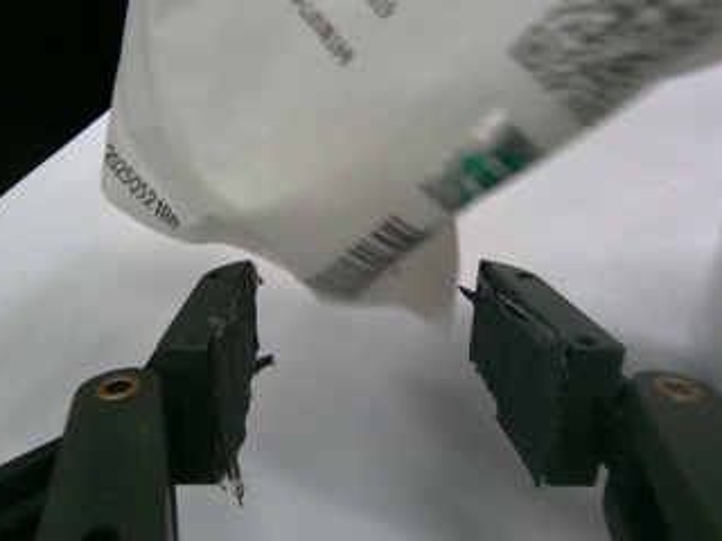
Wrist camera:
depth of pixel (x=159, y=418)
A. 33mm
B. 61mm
B
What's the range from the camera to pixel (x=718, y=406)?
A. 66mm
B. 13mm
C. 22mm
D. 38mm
A
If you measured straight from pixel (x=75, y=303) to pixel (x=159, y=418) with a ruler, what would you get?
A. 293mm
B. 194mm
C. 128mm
B
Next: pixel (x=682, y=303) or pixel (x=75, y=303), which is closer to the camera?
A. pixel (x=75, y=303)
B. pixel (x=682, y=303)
B
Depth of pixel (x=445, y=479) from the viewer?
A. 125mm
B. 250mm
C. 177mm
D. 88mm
A
